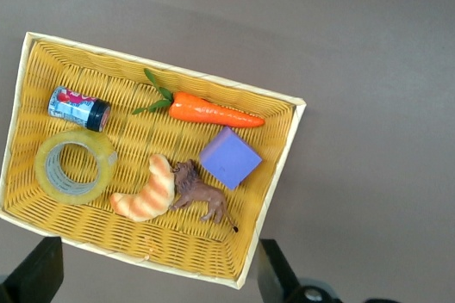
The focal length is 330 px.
From the fingertips, the distance to the striped croissant toy comes to 0.350 m.
The side-to-side move that centers the gripper on the tape is 0.159 m left.
The approach depth from the fingertips to the yellow basket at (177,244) is about 0.340 m.
